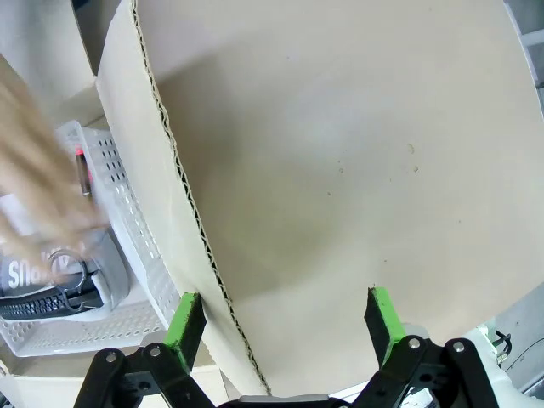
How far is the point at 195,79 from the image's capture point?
27.8 cm

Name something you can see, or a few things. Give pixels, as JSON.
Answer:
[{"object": "basket", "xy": [111, 213]}]

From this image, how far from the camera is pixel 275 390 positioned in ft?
1.256

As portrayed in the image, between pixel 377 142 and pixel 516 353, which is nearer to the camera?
pixel 377 142

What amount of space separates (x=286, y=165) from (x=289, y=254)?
0.310 feet

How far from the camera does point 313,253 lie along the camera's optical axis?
0.324m

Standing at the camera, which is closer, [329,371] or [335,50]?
[335,50]

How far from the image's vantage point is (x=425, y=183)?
30.2 cm

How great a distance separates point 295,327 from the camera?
1.152 feet

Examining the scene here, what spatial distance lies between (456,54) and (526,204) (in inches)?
8.44

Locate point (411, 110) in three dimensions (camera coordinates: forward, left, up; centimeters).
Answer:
(28.2, -14.3, 10.4)

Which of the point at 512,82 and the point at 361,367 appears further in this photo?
the point at 361,367

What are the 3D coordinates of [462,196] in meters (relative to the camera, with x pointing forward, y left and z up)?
(0.305, -0.217, 0.017)

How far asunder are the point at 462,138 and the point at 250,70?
238mm

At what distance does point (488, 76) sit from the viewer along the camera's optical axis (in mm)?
267

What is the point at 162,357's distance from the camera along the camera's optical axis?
0.306ft

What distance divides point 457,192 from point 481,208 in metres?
0.044

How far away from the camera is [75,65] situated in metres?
0.174
